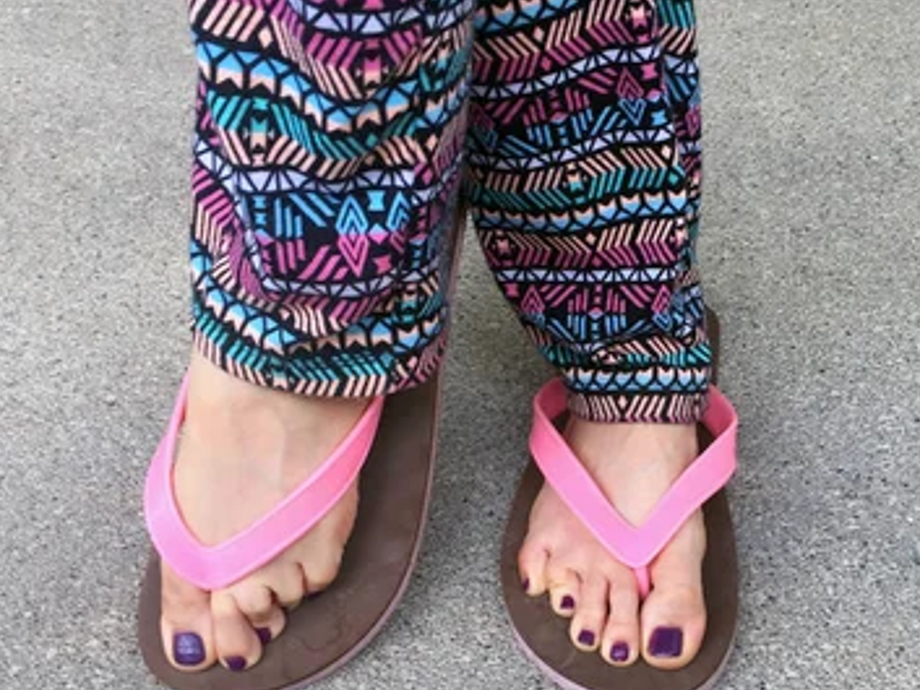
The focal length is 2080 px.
The camera sees the pink flip flop at (363, 563) at a depth of 94.9 centimetres.
Measured point to point, the pink flip flop at (363, 563) and the pink thong strap at (264, 529) are 5.7 centimetres apart.
From where the picture was taken, the pink thong strap at (264, 529) is about 91.0 centimetres away.
From where the picture was taken, the surface at (316, 256) is about 82.1 centimetres away.
Between the surface at (269, 61) and the surface at (222, 686), the nearer to the camera turns out to be the surface at (269, 61).
The z-distance from the camera to the surface at (783, 501) is 102.3 centimetres.
The surface at (222, 686) lies at a distance from the surface at (316, 256) of about 20.9 centimetres.
